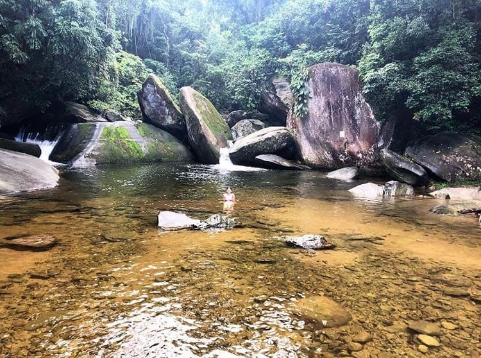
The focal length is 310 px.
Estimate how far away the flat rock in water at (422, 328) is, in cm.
269.7
